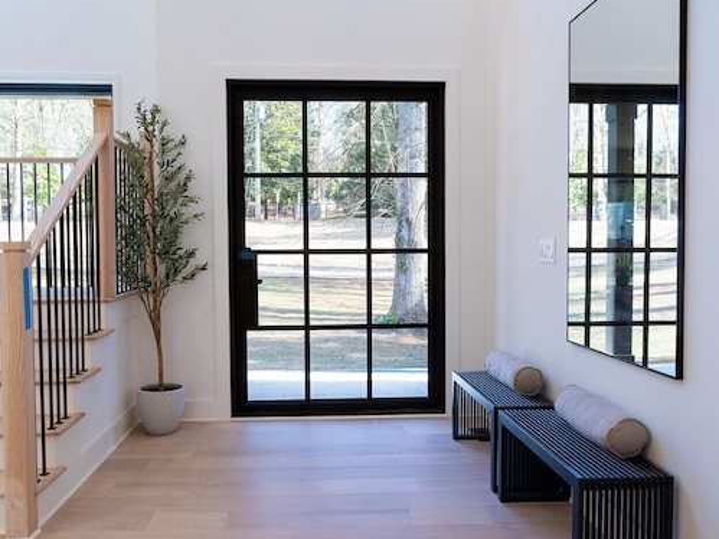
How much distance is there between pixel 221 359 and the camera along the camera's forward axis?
414 centimetres

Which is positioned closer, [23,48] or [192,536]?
[192,536]

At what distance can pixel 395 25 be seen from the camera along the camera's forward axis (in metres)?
4.20

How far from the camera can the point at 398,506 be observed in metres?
2.80

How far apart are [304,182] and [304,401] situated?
5.05ft

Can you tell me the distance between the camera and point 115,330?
367cm

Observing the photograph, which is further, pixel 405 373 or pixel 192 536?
pixel 405 373

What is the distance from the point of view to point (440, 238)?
4.32 metres

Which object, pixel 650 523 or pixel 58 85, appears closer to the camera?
pixel 650 523

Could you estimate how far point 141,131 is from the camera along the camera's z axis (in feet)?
13.4

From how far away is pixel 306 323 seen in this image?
168 inches

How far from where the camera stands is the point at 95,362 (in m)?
3.31

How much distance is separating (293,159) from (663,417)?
113 inches

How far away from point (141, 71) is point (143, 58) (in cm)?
10

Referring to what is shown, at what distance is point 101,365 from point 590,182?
272 cm

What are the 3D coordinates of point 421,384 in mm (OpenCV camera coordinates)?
(445, 825, 4415)

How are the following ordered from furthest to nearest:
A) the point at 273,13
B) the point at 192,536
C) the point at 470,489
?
the point at 273,13
the point at 470,489
the point at 192,536

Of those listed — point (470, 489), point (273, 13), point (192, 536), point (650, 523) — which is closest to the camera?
point (650, 523)

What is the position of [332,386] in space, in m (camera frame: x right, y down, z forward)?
(-0.19, 0.83, 4.33)

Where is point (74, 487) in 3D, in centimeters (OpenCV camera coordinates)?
(-139, 106, 295)

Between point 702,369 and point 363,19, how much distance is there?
3.17 meters

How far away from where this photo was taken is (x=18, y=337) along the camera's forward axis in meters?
2.41

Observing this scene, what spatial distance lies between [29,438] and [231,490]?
97cm
